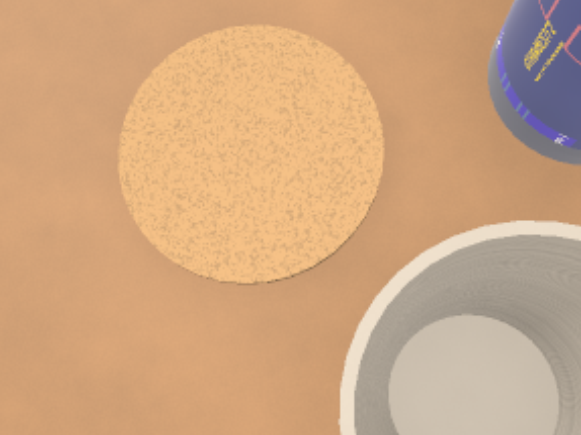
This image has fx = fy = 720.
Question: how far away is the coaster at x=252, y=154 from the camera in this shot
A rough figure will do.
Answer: About 0.24 m

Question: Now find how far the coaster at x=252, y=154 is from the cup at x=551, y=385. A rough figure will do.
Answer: About 0.12 m

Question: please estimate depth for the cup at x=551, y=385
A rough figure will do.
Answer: About 0.22 m

